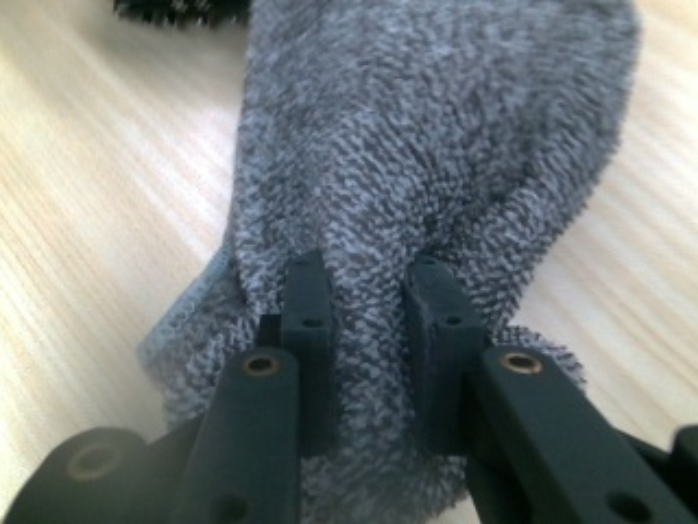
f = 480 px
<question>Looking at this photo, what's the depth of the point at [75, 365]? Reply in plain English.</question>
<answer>0.127 metres or so.</answer>
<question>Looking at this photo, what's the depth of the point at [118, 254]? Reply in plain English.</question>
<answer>0.136 metres or so.</answer>
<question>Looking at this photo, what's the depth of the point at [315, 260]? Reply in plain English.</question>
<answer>0.088 metres or so.</answer>
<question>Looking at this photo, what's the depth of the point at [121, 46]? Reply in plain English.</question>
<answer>0.153 metres or so.</answer>
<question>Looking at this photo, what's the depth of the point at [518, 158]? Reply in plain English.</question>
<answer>0.095 metres or so.</answer>
